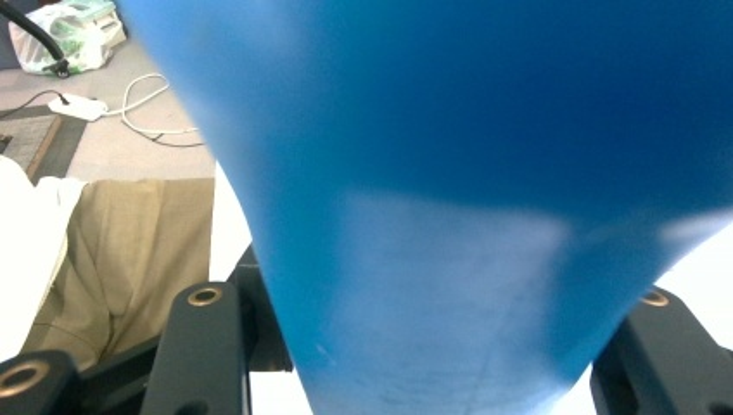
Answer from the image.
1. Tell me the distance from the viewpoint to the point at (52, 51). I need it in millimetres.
It's 1557 mm away.
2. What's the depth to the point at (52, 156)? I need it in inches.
That's 49.8 in.
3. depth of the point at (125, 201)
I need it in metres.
Roughly 0.338 m from the viewpoint.
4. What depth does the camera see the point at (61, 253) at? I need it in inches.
It's 11.0 in away.
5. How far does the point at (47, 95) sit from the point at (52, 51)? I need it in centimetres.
The distance is about 21.1 cm.
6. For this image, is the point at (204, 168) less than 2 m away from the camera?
Yes
